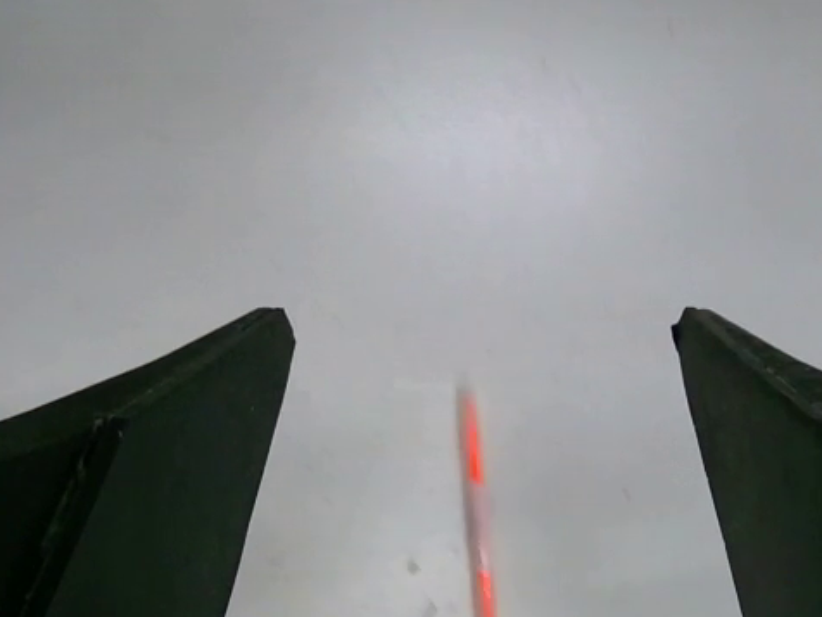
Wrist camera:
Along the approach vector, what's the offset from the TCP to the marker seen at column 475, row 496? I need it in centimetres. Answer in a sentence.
Projected onto the approach axis, the distance from the fingertips to the marker seen at column 475, row 496 comes to 4.6cm.
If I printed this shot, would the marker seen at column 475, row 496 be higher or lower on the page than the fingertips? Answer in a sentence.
The marker seen at column 475, row 496 is lower in the shot.
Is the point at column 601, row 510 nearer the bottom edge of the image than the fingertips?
Yes.
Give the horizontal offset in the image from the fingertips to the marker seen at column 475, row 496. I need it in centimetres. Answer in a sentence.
The sideways correction needed to align the end effector with the marker seen at column 475, row 496 is 1.2cm to the left.
